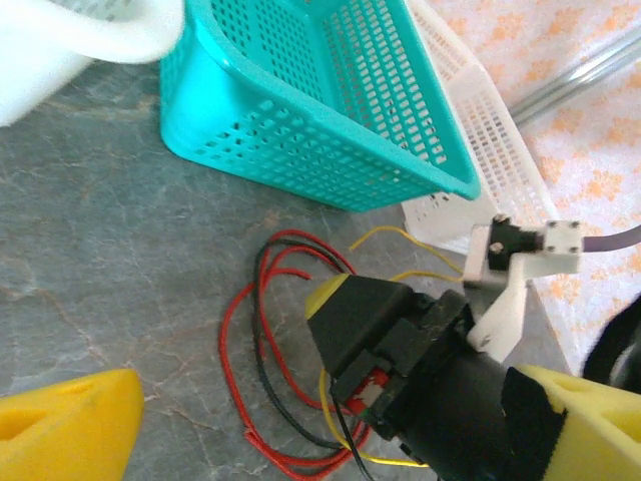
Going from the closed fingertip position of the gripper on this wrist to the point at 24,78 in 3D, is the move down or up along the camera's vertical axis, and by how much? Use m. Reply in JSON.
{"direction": "up", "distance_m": 0.095}

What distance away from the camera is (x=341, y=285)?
8.56 inches

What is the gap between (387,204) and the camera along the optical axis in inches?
13.55

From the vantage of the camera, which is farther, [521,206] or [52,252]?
[521,206]

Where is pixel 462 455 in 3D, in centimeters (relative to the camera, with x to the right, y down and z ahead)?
(5.5, 8.1, 14.8)

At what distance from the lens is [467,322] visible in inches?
6.71

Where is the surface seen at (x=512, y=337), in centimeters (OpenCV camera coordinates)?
(9.7, 4.7, 19.4)

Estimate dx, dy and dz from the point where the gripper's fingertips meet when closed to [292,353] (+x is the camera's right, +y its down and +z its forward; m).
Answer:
(-0.016, 0.037, 0.160)

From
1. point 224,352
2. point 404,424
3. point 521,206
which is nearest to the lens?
point 404,424

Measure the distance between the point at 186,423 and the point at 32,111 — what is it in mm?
178

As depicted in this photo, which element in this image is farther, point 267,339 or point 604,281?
point 604,281

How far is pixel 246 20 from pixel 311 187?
20.2 cm

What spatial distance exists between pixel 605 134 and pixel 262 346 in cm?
73.9

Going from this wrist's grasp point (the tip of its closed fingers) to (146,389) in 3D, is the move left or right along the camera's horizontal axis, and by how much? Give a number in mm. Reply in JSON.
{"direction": "left", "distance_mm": 81}

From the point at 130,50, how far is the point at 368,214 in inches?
11.44

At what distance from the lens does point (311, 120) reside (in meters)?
0.186

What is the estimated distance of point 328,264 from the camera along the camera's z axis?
1.036 feet

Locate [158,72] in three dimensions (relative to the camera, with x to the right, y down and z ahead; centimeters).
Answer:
(-11.0, -11.8, 27.4)

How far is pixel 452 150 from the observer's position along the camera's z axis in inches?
13.35

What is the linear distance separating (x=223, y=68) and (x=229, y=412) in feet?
0.552

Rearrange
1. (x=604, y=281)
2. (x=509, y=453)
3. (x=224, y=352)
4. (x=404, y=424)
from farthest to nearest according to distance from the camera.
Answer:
(x=604, y=281)
(x=224, y=352)
(x=404, y=424)
(x=509, y=453)

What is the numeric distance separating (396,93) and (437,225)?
13.8cm

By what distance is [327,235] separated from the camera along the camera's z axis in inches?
13.02

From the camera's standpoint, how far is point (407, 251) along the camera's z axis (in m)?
0.415

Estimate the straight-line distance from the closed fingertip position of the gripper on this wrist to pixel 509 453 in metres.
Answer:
0.092

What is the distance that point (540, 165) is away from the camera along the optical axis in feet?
2.456

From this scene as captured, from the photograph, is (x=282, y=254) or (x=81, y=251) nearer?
(x=81, y=251)
